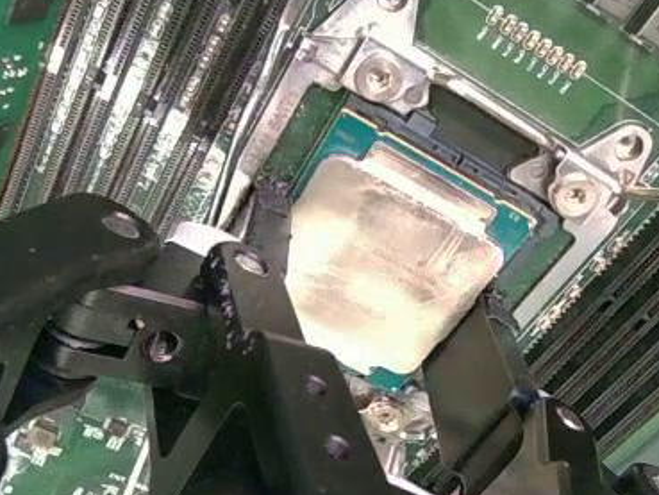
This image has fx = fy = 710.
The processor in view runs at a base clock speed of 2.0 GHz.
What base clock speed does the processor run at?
2.0 GHz
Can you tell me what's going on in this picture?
A black robotic gripper is reaching around a computer processor at its socket on a green circuit board.
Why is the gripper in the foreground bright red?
It isn't red; it's black.
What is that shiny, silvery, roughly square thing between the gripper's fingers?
It's a computer processor with a metal lid.
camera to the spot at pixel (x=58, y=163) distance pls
14.5 centimetres
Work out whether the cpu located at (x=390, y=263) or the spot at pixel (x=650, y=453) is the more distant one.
the spot at pixel (x=650, y=453)
